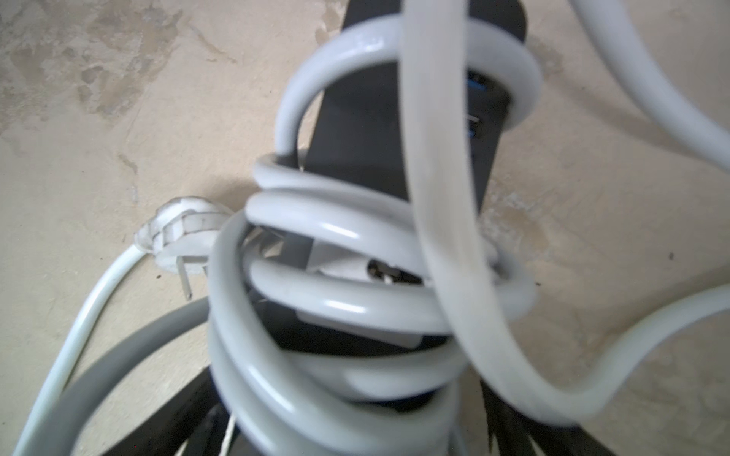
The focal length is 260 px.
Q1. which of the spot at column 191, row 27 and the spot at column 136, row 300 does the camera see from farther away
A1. That would be the spot at column 191, row 27.

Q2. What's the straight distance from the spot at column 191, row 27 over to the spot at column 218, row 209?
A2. That's roughly 5.0 inches.

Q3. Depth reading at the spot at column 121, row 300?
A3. The depth is 5.1 inches.

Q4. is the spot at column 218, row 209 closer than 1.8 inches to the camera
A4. No.

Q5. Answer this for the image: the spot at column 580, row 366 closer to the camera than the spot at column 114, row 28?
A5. Yes.

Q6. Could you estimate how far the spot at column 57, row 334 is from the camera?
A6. 5.2 inches from the camera.

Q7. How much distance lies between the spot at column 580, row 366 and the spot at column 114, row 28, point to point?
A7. roughly 12.2 inches

